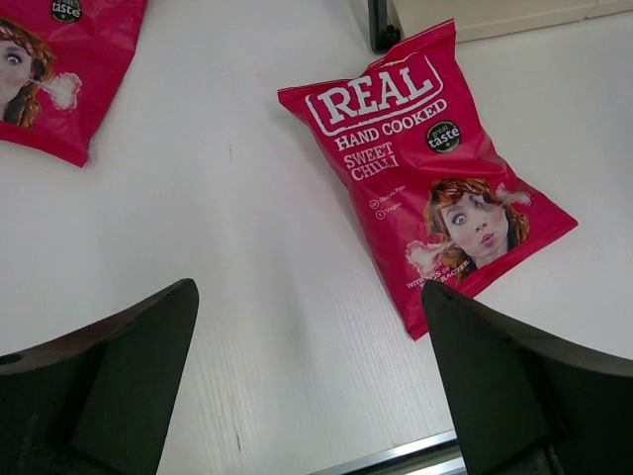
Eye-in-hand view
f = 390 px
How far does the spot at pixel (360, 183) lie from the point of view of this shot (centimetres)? Around 33.5 cm.
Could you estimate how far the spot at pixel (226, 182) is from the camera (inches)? 15.4 in or so.
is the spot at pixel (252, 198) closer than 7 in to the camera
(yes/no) No.
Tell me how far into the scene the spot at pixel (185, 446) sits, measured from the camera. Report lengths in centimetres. It's 33.9 cm away.
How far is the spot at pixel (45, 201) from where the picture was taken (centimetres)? It's about 37.7 cm away.
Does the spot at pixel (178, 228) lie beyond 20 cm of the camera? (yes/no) Yes.
